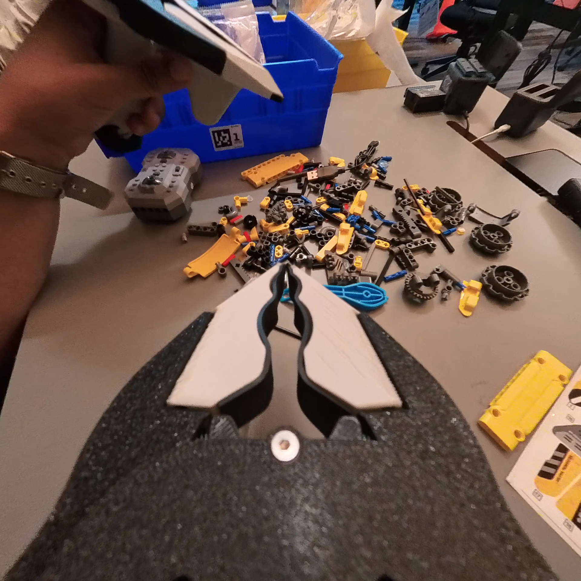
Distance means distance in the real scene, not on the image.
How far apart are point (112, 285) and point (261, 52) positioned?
0.419 metres

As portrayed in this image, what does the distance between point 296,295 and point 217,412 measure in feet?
0.205

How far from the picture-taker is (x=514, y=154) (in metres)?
0.361

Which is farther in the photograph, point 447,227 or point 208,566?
point 447,227

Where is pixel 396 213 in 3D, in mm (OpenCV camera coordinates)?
(123, -89, 282)

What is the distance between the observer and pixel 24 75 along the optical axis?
0.152 m

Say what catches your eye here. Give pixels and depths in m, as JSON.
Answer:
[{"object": "sticker sheet", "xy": [550, 471], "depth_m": 0.161}, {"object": "yellow panel", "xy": [525, 399], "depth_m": 0.178}, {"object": "grey hub block", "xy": [163, 185], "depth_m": 0.257}]

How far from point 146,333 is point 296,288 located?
15.9cm

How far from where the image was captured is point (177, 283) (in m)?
0.235

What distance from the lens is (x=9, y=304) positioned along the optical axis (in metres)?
0.201

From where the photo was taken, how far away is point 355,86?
536 millimetres

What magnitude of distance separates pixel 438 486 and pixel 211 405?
0.052m

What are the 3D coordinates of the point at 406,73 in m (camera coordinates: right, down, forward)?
(0.229, -0.428, 0.481)

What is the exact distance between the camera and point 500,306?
0.227 metres

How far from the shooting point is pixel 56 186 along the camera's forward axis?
193mm

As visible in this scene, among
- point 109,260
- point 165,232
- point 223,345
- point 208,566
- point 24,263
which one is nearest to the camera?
point 208,566

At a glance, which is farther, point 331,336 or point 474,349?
point 474,349

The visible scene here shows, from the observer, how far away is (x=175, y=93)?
260mm
